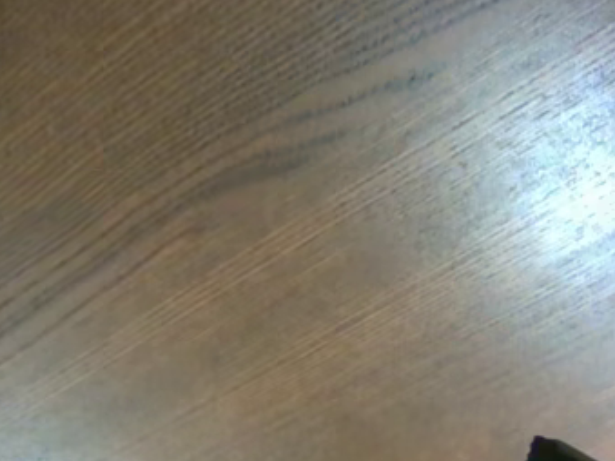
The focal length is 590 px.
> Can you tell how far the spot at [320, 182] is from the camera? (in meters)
I'd say 0.222 m.
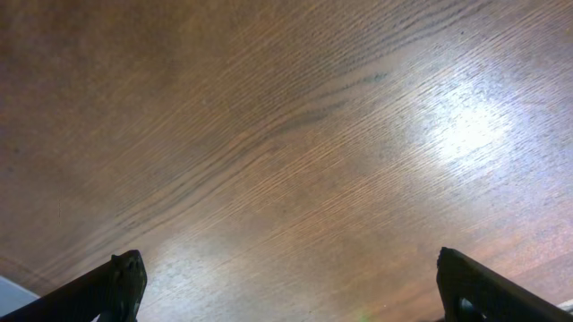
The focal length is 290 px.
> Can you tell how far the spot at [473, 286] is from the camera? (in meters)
I'd say 0.073 m.
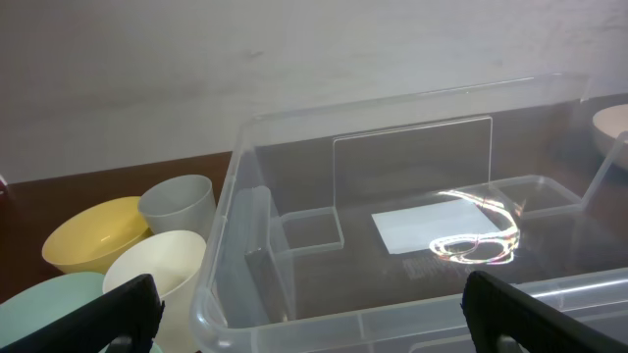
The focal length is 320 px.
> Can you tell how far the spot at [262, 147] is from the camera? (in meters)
I'd say 0.352 m.
